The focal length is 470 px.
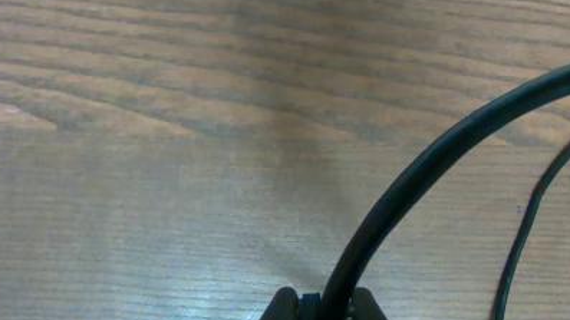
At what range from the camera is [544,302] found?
0.248 meters

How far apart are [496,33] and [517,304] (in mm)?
156

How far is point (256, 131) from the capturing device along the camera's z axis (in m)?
0.257

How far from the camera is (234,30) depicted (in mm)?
263

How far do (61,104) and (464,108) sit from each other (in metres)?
0.222

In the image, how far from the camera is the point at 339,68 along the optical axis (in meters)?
0.261

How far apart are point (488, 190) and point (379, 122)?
7.2 centimetres

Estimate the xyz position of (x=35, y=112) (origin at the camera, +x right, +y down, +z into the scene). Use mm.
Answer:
(-132, -25, 258)

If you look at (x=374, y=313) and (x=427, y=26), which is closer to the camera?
(x=374, y=313)

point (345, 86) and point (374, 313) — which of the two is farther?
point (345, 86)

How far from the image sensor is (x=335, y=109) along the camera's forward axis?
258 millimetres

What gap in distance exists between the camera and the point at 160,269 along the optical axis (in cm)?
25.0

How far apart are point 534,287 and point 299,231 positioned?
135mm

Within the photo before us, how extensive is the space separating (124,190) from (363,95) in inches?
5.47

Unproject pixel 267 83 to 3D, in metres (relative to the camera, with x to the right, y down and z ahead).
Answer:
(-0.009, -0.042, 0.260)

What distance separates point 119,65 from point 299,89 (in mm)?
98

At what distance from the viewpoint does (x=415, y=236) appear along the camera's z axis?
0.251 metres

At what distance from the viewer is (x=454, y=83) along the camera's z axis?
0.853 ft

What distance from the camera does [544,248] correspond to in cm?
25.0

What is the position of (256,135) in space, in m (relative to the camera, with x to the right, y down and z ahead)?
(-0.015, -0.013, 0.257)
